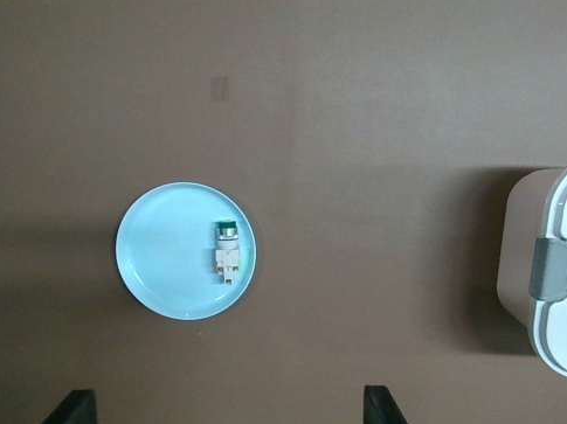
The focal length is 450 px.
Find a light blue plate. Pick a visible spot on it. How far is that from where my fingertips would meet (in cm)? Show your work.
Where the fingertips would meet: pixel (232, 398), depth ≈ 16.4 cm
Light blue plate: pixel (167, 230), depth ≈ 60.6 cm
Ahead = object depth - fingertip depth = 60.6 - 16.4 = 44.2 cm
Right of the fingertips ≈ -11.4 cm
Down from the fingertips ≈ -5.7 cm
Straight-line distance = √(ahead² + right² + down²) = √(44.2² + (-11.4)² + (-5.7)²) = 46.0 cm
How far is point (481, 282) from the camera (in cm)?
61.3
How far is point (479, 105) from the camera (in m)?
0.577
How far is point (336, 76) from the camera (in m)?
0.575
